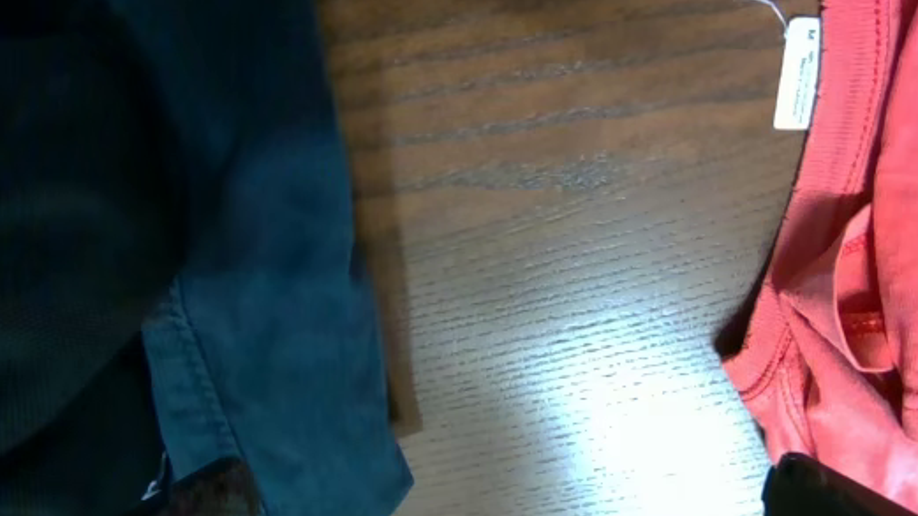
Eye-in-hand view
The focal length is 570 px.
Give the horizontal offset in the image from the fingertips to the red garment at pixel column 901, row 367. Answer in a sentence.
Compared with the fingertips, the red garment at pixel column 901, row 367 sits off to the side by 123 millimetres to the right.
Still short of the red garment at pixel column 901, row 367 after the jaws advance 180 millimetres straight ahead?
No.
